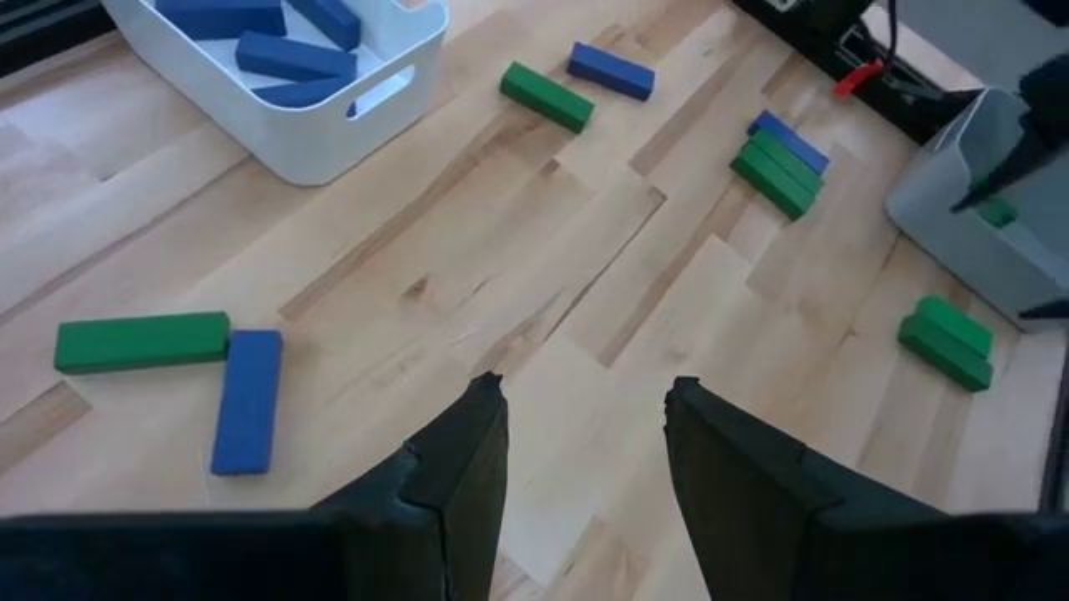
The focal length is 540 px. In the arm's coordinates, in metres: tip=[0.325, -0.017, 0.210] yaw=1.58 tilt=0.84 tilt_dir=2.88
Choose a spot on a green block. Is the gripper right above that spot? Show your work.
Green block: at (106, 344)
Going straight down, the gripper lands at: (445, 506)
Gap right in the picture ≈ -0.179 m
Gap up in the picture ≈ 0.071 m
Picture right, in the arm's axes = (cos(yaw), sin(yaw)) = (cos(1.58), sin(1.58)) = (-0.009, 1.000)
Picture up, in the arm's axes = (-sin(yaw), cos(yaw)) = (-1.000, -0.009)
Move = gap right * picture right + gap up * picture up = -0.179 * (-0.009, 1.000) + 0.071 * (-1.000, -0.009) = (-0.069, -0.180) m
New position = tip + move = (0.325, -0.017) + (-0.069, -0.180) = (0.256, -0.197) m
Length of the move = sqrt((-0.069)^2 + (-0.180)^2) = 0.193 m
Lined up (within 0.02 m)? 0.193 >= 0.02, so no
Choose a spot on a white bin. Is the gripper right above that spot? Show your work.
White bin: at (309, 141)
Going straight down, the gripper lands at: (445, 506)
Gap right in the picture ≈ -0.099 m
Gap up in the picture ≈ 0.190 m
Picture right, in the arm's axes = (cos(yaw), sin(yaw)) = (cos(1.58), sin(1.58)) = (-0.009, 1.000)
Picture up, in the arm's axes = (-sin(yaw), cos(yaw)) = (-1.000, -0.009)
Move = gap right * picture right + gap up * picture up = -0.099 * (-0.009, 1.000) + 0.190 * (-1.000, -0.009) = (-0.189, -0.101) m
New position = tip + move = (0.325, -0.017) + (-0.189, -0.101) = (0.136, -0.118) m
Length of the move = sqrt((-0.189)^2 + (-0.101)^2) = 0.214 m
Lined up (within 0.02 m)? 0.214 >= 0.02, so no
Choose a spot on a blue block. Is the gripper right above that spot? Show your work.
Blue block: at (243, 431)
Going straight down, the gripper lands at: (445, 506)
Gap right in the picture ≈ -0.106 m
Gap up in the picture ≈ 0.031 m
Picture right, in the arm's axes = (cos(yaw), sin(yaw)) = (cos(1.58), sin(1.58)) = (-0.009, 1.000)
Picture up, in the arm's axes = (-sin(yaw), cos(yaw)) = (-1.000, -0.009)
Move = gap right * picture right + gap up * picture up = -0.106 * (-0.009, 1.000) + 0.031 * (-1.000, -0.009) = (-0.030, -0.106) m
New position = tip + move = (0.325, -0.017) + (-0.030, -0.106) = (0.295, -0.123) m
Length of the move = sqrt((-0.030)^2 + (-0.106)^2) = 0.110 m
Lined up (within 0.02 m)? 0.110 >= 0.02, so no
